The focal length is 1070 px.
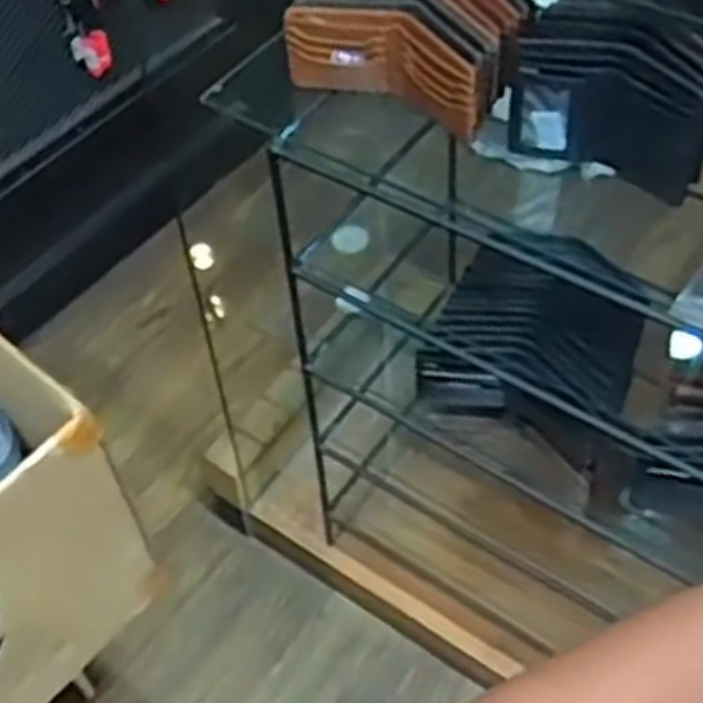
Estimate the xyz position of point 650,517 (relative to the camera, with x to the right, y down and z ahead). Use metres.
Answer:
(0.308, 0.170, 1.134)

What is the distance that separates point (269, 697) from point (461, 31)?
100.2 centimetres

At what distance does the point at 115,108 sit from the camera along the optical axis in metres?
1.91

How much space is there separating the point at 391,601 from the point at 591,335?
1.955ft

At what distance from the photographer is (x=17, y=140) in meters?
1.77

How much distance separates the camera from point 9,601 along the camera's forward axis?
3.432ft

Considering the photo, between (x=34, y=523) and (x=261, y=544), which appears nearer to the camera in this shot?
(x=34, y=523)

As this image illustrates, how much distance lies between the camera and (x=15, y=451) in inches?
44.92

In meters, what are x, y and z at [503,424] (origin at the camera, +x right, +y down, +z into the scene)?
(0.182, 0.087, 1.301)

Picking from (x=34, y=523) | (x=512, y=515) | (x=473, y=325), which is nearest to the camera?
(x=34, y=523)

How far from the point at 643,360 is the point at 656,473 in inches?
15.04

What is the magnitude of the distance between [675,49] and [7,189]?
127.2 centimetres

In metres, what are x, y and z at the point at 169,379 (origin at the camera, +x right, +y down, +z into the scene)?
(-0.339, 0.050, 1.986)

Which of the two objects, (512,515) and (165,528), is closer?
(512,515)

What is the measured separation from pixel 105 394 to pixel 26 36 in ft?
2.16

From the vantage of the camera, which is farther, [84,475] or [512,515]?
[512,515]

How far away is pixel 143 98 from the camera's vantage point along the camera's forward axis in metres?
1.94

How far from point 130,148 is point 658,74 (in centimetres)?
131.3

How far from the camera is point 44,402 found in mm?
1002

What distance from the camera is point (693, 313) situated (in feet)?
2.84

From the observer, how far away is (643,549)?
45.60 inches

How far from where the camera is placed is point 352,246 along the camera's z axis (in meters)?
1.55

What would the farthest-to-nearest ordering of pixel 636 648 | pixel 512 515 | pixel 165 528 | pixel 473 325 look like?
pixel 165 528, pixel 512 515, pixel 473 325, pixel 636 648
